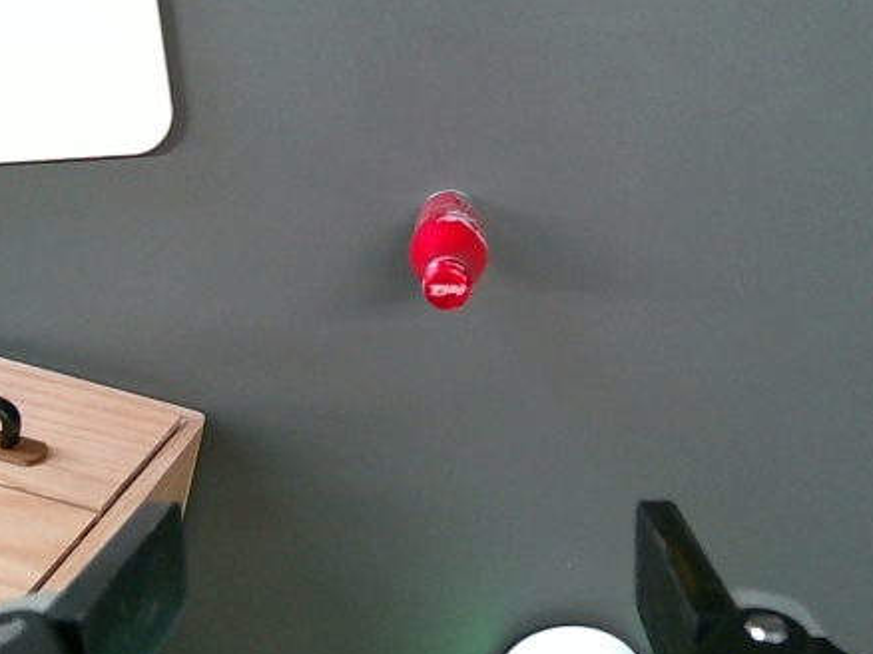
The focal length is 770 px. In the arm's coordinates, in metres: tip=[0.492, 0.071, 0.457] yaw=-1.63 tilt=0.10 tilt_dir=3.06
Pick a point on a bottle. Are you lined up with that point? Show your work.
Bottle: at (447, 250)
Going straight down, the gripper lands at: (438, 206)
Gap right in the image: about 0.007 m
Gap up in the image: about -0.014 m
Image right, in the arm's axes = (cos(yaw), sin(yaw)) = (cos(-1.63), sin(-1.63)) = (-0.059, -0.998)
Image up, in the arm's axes = (-sin(yaw), cos(yaw)) = (0.998, -0.059)
Move = gap right * image right + gap up * image up = 0.007 * (-0.059, -0.998) + (-0.014) * (0.998, -0.059) = (-0.014, -0.006) m
Goal = tip + move = (0.492, 0.071) + (-0.014, -0.006) = (0.478, 0.065) m
Length of the move = sqrt((-0.014)^2 + (-0.006)^2) = 0.015 m
Lined up (within 0.02 m)? 0.015 < 0.02, so yes
